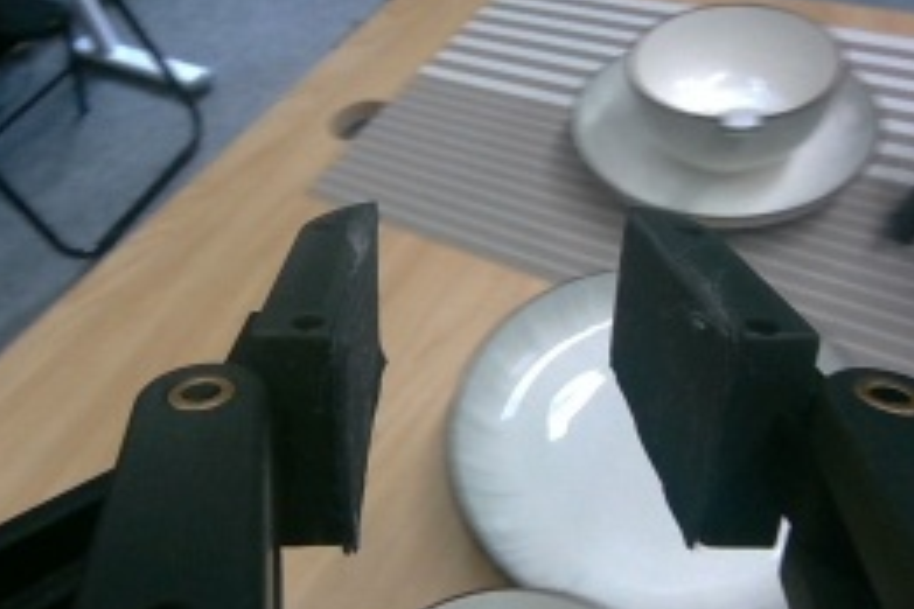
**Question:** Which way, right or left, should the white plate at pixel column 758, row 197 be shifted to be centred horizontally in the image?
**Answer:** left

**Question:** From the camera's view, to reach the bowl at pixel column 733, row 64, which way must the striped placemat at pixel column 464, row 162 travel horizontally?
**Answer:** right

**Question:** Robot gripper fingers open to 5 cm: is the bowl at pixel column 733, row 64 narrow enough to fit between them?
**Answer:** No.

